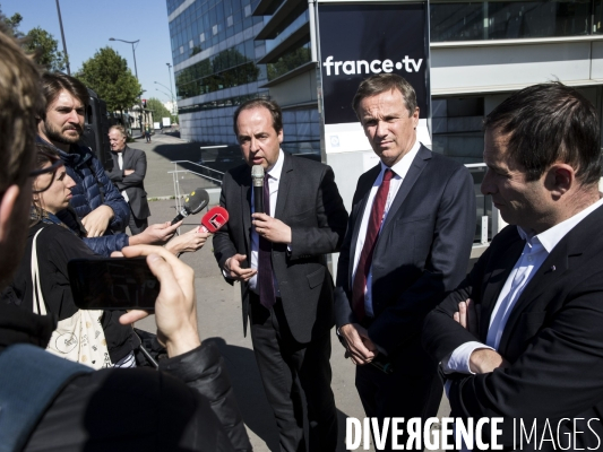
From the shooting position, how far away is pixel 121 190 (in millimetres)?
7407

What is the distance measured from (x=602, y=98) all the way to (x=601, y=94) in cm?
17

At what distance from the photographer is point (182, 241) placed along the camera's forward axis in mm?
2413

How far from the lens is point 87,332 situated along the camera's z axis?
221 cm

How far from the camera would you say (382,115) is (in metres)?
2.63

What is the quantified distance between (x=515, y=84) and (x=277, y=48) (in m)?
14.4

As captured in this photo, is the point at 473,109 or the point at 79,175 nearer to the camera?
the point at 79,175

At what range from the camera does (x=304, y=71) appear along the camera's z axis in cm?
1574

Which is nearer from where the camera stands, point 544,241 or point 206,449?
point 206,449

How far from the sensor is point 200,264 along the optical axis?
25.4ft

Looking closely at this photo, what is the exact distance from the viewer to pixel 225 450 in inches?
32.1

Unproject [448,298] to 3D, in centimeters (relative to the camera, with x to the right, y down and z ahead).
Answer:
(66, 33, 213)

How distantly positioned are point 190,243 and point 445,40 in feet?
32.7

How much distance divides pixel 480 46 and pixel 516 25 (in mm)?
1228

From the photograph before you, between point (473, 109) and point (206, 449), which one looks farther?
point (473, 109)

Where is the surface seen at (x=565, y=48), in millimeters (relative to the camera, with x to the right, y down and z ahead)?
(6059, -4096, 11000)

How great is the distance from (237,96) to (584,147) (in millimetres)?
38727

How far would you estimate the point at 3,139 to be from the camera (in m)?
0.76

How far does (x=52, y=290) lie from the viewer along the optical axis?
2.09 metres

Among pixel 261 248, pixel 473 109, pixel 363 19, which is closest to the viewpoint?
pixel 261 248

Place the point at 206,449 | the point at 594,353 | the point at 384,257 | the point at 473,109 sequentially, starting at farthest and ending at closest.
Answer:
1. the point at 473,109
2. the point at 384,257
3. the point at 594,353
4. the point at 206,449

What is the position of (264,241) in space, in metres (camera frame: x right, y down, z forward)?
(-0.24, 0.10, 3.11)

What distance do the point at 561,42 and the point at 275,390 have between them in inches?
438
